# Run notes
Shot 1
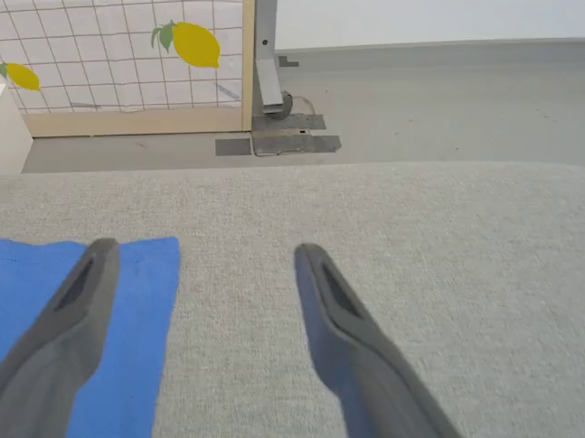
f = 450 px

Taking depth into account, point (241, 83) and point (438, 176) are 0.478 meters apart.
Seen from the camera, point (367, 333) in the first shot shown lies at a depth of 0.086 meters.
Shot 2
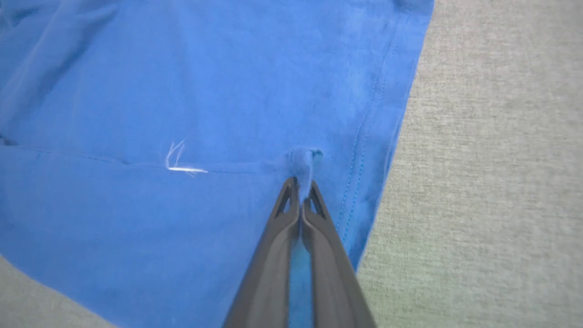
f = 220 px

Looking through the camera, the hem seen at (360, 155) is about 0.118 meters away.
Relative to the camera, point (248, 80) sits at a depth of 0.141 meters.
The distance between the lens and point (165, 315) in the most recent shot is 0.118 meters.
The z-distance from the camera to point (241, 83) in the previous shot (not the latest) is 0.774 meters.
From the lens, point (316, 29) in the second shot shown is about 0.142 meters away.
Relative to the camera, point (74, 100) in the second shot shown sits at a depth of 0.162 meters.
